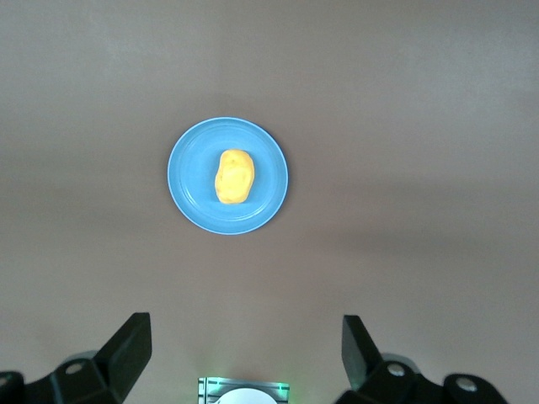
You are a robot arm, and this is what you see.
How wide must the gripper open to fit around the blue plate? Measure in cm. Roughly is fine. Leave out the unit.
Answer: 20
What does the potato measure across? Measure in cm. Roughly is fine. Leave out the unit.
Answer: 6
How long is the potato at its longest point? Measure in cm. Roughly is fine. Leave out the unit.
Answer: 9
